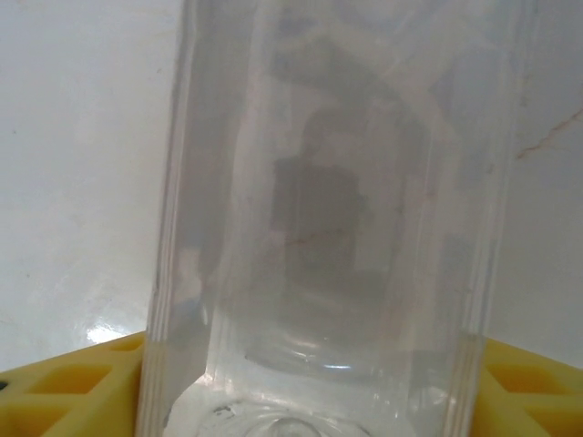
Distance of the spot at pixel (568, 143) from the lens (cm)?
10.2
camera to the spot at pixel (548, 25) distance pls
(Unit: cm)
10.0
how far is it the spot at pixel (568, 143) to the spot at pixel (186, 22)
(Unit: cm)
11.9
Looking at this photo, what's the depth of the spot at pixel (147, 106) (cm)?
11.4
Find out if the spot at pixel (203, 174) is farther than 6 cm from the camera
yep
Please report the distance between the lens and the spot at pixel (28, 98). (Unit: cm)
11.8
